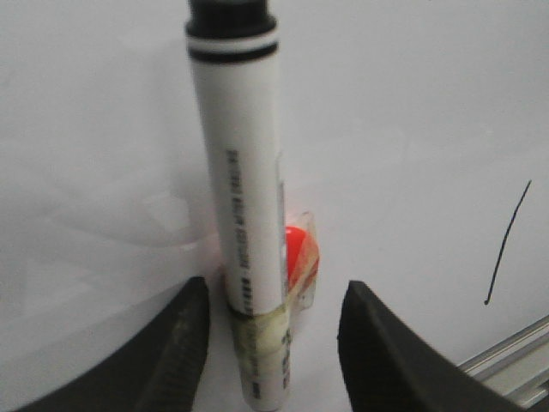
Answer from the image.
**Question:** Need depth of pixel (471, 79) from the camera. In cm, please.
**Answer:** 12.9

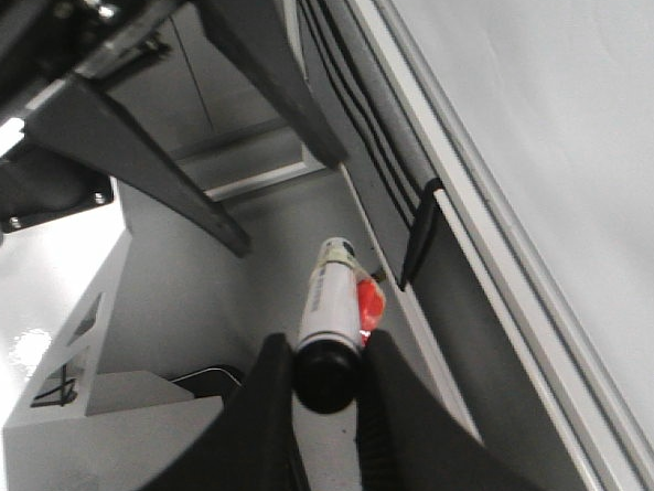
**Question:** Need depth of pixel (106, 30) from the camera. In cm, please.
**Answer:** 15.9

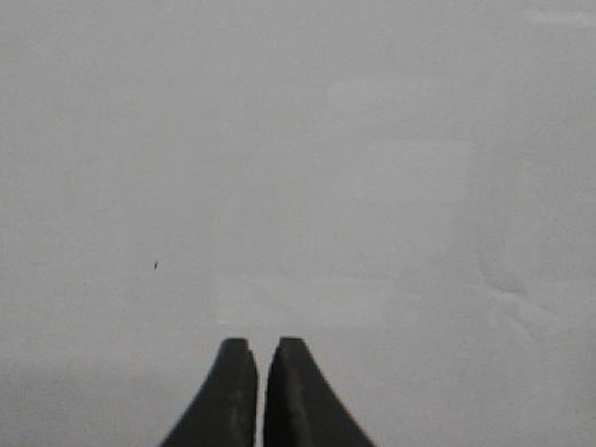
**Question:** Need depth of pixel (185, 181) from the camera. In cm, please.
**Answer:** 29.2

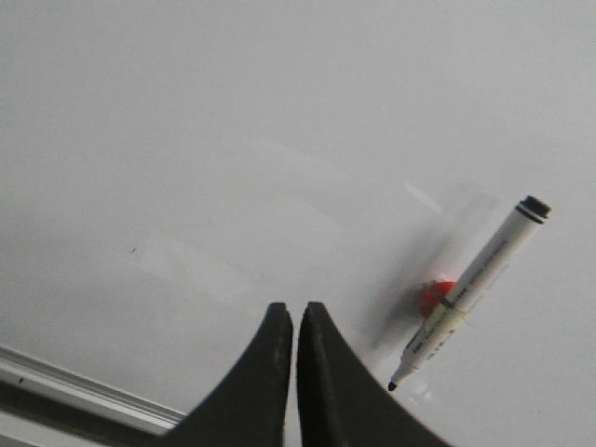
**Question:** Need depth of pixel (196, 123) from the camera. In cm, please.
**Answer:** 21.2

